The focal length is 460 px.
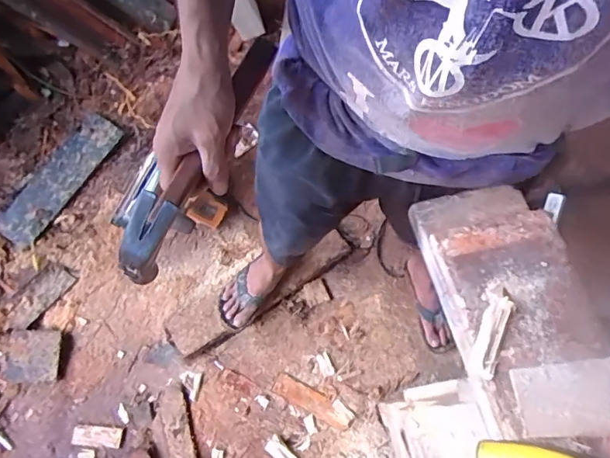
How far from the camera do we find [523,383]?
34.3 cm

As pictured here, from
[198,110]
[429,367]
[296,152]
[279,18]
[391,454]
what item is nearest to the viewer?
[198,110]

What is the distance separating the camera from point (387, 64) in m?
0.33

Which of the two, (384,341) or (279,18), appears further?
(279,18)

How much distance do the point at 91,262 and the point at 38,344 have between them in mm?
237

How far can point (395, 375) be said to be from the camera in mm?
1195

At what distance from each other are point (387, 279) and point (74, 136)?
950 mm

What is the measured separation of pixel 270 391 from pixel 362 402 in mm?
226

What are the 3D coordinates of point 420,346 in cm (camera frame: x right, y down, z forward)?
(30.8, 31.4, 124.4)

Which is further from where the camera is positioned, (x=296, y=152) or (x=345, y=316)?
(x=345, y=316)

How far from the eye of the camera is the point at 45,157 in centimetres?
122.8

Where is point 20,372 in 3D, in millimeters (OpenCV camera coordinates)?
(-716, 360, 1130)

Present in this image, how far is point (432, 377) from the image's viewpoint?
3.954 feet

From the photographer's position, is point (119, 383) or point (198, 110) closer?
point (198, 110)

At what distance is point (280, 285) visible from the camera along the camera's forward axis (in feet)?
3.87

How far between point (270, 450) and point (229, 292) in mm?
384

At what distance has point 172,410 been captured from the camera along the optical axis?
1108 millimetres

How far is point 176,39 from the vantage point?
1.35m

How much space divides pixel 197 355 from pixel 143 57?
33.36 inches

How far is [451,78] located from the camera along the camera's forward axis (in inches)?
11.36

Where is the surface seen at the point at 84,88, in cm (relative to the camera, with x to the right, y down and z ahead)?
(-62.5, -39.9, 128.1)

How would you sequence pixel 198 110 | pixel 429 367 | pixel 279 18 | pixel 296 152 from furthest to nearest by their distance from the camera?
pixel 279 18, pixel 429 367, pixel 296 152, pixel 198 110

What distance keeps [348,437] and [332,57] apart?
972 mm
